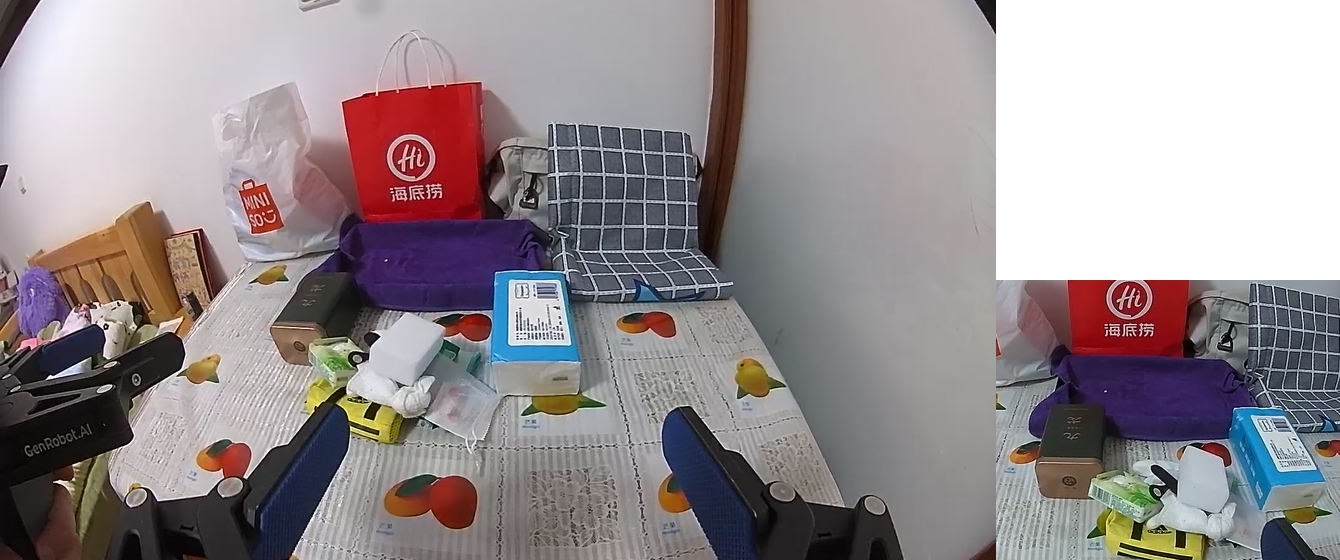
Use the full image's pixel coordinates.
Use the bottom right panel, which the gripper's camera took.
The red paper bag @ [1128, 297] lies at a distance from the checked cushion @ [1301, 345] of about 37 cm.
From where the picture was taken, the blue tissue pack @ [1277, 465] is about 40 cm away.
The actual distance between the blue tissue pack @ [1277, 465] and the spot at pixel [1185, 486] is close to 14 cm.
